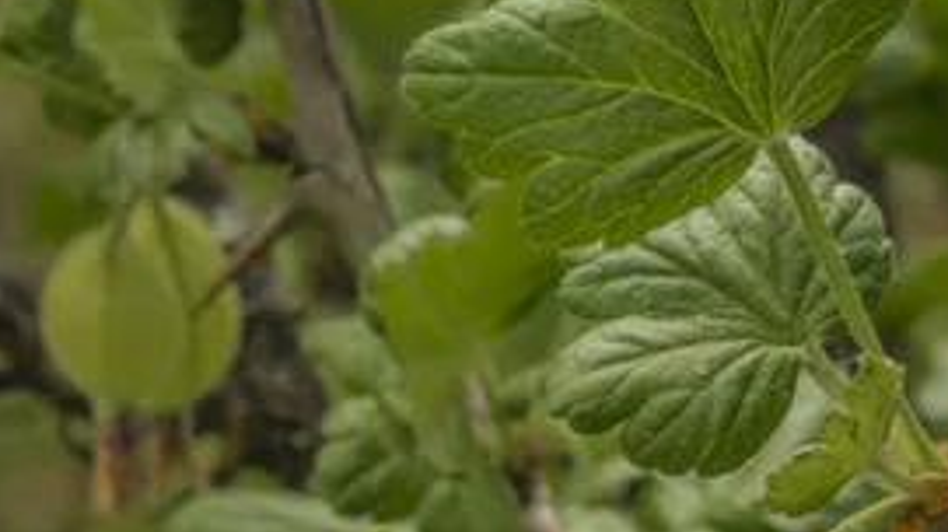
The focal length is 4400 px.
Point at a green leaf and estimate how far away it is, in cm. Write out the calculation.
Location: (711, 320)
Edge pixels: (578, 428), (858, 190)
Span in the image = √((858 − 578)² + (428 − 190)²) = 367 px
Actual span ≈ 2.4 cm
Distance from the camera = focal length × actual span ÷ span in the image = 4400 × 2.4 ÷ 367 = 28.8 cm
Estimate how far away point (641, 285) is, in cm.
29.4
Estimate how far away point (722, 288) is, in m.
0.293
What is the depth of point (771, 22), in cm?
27.6
